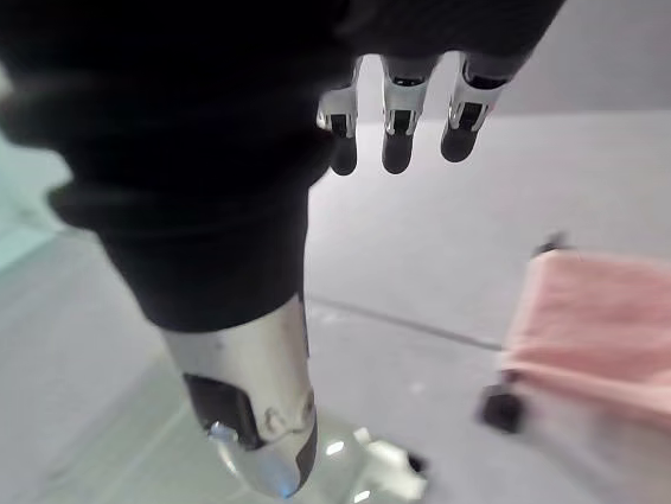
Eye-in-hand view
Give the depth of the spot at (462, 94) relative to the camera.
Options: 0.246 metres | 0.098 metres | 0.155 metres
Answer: 0.155 metres
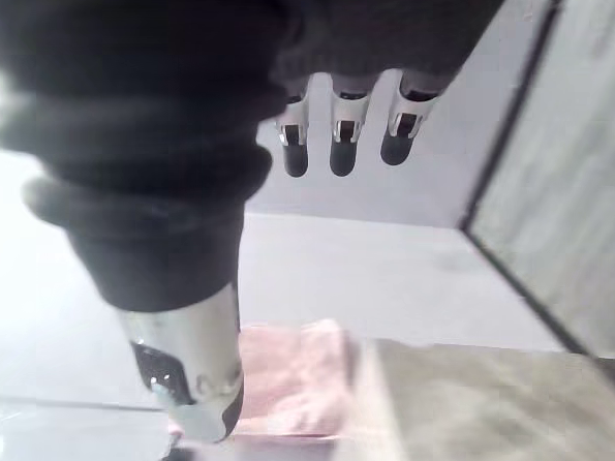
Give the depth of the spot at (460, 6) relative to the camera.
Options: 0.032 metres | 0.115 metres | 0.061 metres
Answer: 0.061 metres
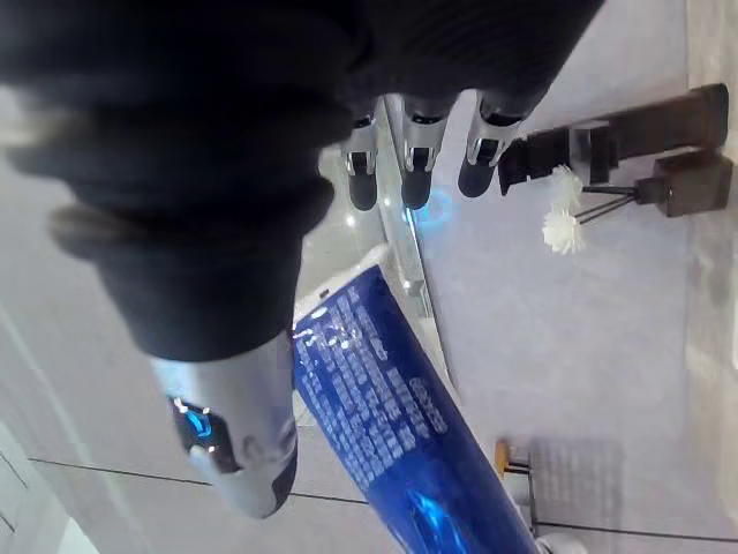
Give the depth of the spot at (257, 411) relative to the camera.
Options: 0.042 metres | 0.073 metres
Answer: 0.073 metres
